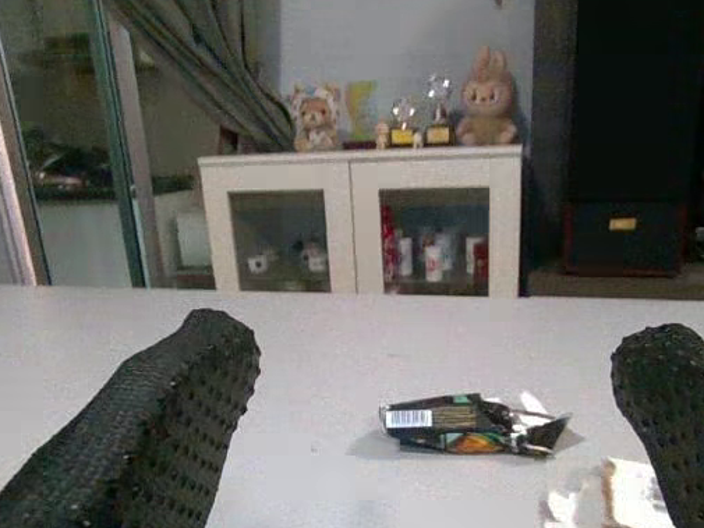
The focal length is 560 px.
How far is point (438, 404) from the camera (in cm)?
36.7
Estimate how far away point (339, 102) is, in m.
1.37
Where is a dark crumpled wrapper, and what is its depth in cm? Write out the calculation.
Location: (470, 425)
Edges: (379, 418), (566, 425)
Apparent size = √((566 - 379)² + (425 - 418)²) = 187 px
Actual size ≈ 12.1 cm
Depth = focal length · actual size / apparent size = 560 · 12.1 / 187 = 36.2 cm
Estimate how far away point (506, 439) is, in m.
0.35
